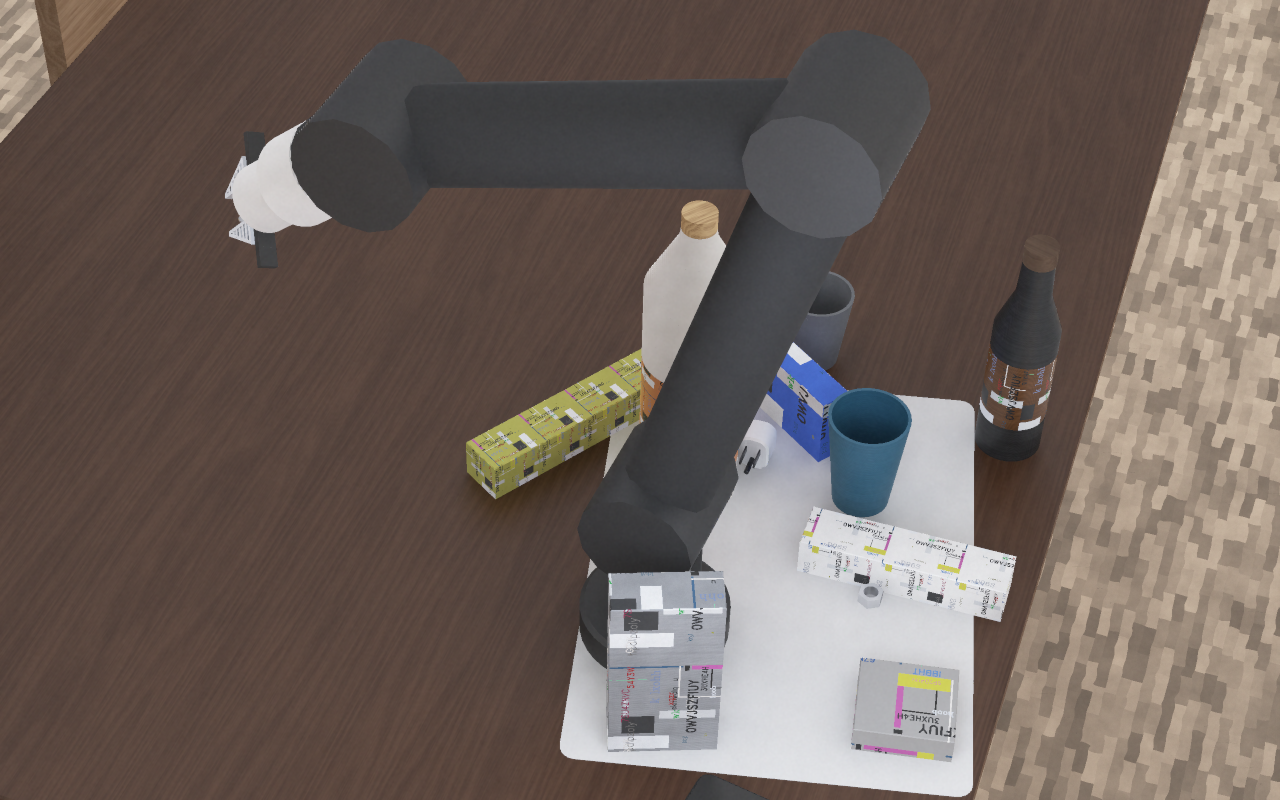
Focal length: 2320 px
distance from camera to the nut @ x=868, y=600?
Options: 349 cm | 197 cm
197 cm
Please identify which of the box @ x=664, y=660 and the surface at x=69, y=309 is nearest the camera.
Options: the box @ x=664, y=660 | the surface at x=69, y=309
the box @ x=664, y=660
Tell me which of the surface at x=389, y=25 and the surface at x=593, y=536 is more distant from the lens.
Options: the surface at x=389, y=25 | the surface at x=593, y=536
the surface at x=389, y=25
